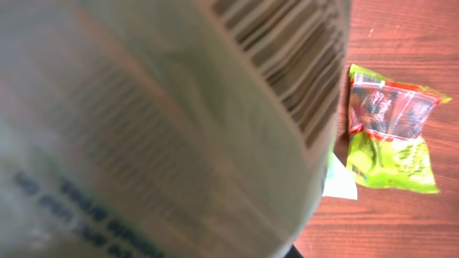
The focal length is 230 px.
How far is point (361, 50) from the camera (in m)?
0.350
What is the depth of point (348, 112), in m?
0.357
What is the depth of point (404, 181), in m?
0.337
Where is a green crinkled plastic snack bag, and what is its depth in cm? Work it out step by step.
Pixel: (392, 104)
Endpoints: (386, 187), (400, 82)
Apparent span = √((400 - 386)² + (187 - 82)²) = 106 px
Physical span ≈ 15.1 cm
Depth = focal length · physical span / apparent span = 230 · 15.1 / 106 = 32.8 cm
